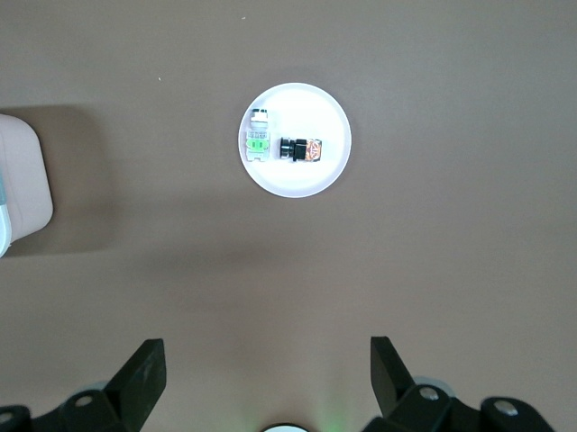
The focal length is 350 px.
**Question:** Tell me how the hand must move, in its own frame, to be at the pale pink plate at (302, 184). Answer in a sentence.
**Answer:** Move the gripper 35 millimeters to the right, 65 millimeters up and 441 millimeters forward.

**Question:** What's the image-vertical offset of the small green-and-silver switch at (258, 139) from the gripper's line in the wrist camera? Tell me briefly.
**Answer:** Offset is 139 millimeters up.

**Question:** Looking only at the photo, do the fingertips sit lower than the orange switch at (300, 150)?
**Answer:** Yep.

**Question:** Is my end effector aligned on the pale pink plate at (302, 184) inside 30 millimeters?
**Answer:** Nope

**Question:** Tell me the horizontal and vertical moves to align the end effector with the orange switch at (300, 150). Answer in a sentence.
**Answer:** The offset is 31 millimeters to the right and 120 millimeters up.

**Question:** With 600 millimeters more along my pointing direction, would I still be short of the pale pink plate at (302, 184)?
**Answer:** Nope

